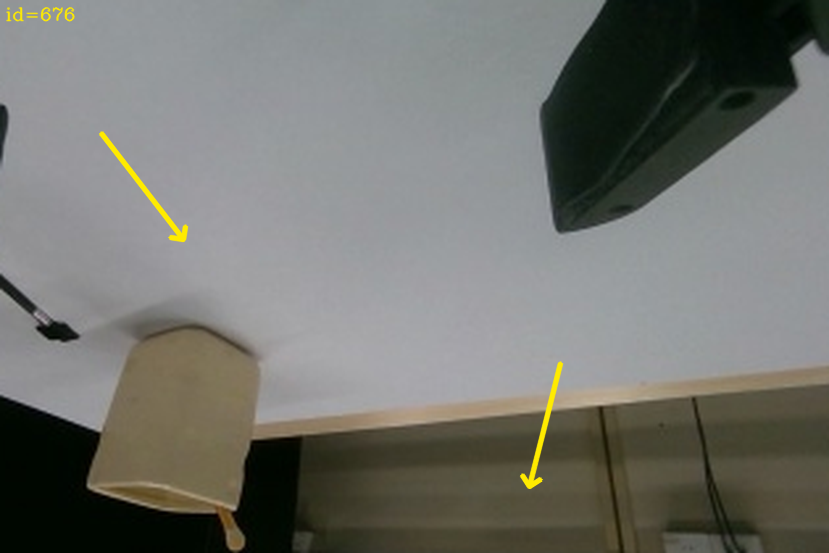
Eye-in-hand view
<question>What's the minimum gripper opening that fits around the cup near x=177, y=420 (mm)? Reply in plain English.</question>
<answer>The cup near x=177, y=420: about 98 mm.</answer>
